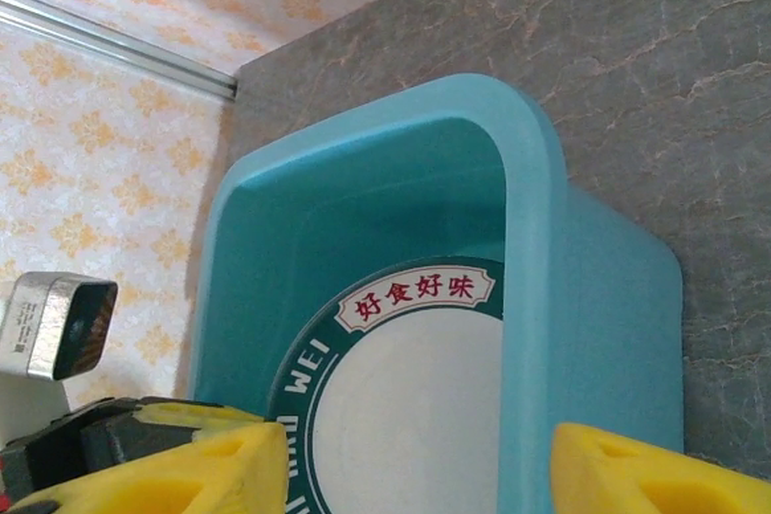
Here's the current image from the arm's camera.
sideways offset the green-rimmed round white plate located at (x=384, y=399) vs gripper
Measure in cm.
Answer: Left: 1.6 centimeters.
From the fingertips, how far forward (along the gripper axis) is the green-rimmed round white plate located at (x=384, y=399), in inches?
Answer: 4.6 inches.
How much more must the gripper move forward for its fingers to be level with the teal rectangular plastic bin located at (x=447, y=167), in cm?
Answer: 15.4 centimeters.
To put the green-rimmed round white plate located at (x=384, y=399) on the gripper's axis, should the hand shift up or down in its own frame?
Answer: Down.
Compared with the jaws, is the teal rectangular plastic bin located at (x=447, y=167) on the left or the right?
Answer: Right.
